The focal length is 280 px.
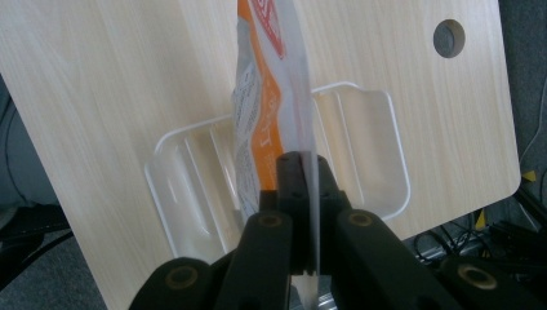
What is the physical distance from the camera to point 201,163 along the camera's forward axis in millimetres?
330

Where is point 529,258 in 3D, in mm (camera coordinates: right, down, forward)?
(916, 372, 997)

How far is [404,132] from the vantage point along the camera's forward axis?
38.0cm

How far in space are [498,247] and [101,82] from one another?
144.3 cm

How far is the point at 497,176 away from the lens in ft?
1.385

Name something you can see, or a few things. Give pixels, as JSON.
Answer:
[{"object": "tray", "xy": [164, 194]}, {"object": "pouch", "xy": [265, 122]}]

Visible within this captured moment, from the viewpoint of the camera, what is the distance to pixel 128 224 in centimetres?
32.2

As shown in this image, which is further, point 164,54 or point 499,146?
point 499,146

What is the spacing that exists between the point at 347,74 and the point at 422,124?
0.130 metres

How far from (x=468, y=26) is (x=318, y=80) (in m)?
0.231

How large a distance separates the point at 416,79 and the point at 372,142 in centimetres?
14.0

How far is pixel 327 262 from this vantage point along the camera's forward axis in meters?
0.076

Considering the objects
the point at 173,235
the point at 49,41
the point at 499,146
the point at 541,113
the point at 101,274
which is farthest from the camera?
the point at 541,113

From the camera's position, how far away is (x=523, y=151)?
1.164 metres

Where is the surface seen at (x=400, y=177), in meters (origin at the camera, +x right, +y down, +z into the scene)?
(0.130, 0.023, 0.285)

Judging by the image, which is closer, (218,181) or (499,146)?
(218,181)

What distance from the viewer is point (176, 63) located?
31.1 cm

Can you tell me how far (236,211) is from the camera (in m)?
0.345
